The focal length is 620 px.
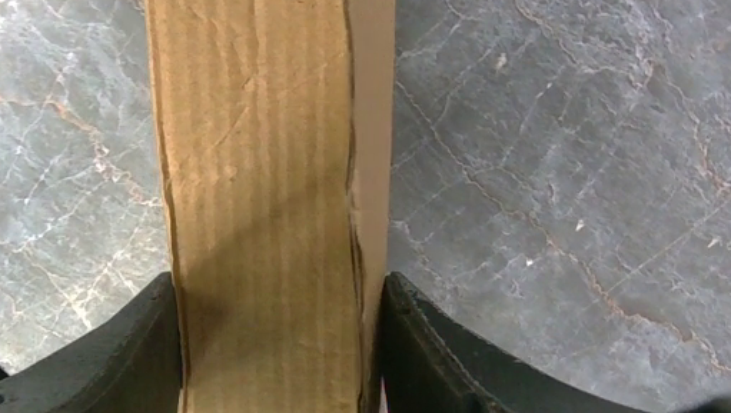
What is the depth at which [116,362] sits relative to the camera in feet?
0.282

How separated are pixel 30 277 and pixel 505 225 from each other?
0.184 m

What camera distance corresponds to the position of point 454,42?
0.731 ft

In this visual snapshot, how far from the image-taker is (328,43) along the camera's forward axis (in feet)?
0.406

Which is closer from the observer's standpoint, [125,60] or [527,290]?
[125,60]

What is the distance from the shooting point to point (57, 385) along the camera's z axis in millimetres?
76

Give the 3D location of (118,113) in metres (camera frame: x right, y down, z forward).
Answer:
(-0.087, -0.033, 0.209)

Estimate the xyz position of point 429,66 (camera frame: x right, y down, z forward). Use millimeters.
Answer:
(22, -50, 224)

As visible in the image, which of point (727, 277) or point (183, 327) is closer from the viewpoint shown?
point (183, 327)

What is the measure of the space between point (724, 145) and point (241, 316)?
8.16 inches

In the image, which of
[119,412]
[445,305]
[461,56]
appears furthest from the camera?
[445,305]

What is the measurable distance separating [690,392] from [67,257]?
0.269m

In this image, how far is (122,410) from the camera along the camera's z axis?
0.081 m

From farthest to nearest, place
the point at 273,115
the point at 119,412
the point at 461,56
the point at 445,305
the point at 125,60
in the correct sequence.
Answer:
the point at 445,305, the point at 461,56, the point at 125,60, the point at 273,115, the point at 119,412

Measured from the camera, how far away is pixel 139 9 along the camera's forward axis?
201 mm

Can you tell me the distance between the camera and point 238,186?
127 mm

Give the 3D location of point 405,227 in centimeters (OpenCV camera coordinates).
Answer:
(1.4, 0.8, 24.1)

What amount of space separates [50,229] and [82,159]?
30mm

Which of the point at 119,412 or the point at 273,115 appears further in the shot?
the point at 273,115

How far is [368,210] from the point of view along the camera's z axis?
0.137 meters

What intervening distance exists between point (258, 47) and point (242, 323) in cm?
5.9

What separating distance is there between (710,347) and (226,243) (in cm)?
23.9

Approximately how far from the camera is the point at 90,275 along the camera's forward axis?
22.5 cm
